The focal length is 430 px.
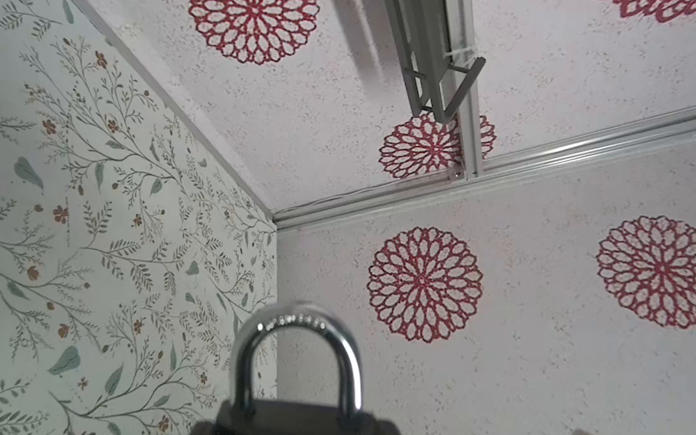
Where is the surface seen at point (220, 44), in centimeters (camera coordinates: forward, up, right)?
(58.9, 22.9, -18.3)

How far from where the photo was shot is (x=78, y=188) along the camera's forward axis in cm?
41.2

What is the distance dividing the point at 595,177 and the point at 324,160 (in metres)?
0.49

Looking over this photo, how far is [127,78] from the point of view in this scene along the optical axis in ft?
1.71

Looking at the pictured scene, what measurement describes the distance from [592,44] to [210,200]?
60.1 centimetres

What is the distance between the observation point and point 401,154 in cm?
83.3

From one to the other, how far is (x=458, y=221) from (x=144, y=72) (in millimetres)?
605

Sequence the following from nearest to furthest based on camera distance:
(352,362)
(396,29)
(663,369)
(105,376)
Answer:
1. (352,362)
2. (105,376)
3. (396,29)
4. (663,369)

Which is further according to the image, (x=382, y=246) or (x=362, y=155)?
(x=382, y=246)

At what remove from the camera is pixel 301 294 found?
2.909 feet

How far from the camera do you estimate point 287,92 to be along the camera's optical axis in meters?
0.68

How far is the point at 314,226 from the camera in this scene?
3.078ft

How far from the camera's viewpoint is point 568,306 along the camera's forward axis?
756 mm

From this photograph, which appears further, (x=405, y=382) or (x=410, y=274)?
(x=410, y=274)

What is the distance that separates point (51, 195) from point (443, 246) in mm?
660

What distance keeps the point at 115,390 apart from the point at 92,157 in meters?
0.23

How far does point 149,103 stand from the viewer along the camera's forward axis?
1.814 feet

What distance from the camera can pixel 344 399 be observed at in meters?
0.09

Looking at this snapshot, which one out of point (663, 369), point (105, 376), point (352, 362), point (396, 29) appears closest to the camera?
point (352, 362)

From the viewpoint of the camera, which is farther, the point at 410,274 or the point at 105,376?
the point at 410,274

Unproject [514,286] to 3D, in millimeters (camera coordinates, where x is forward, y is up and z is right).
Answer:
(792, -109, 280)

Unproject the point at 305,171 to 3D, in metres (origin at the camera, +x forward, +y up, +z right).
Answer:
(0.847, 0.086, -0.088)

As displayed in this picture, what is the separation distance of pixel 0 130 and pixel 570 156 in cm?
85.7
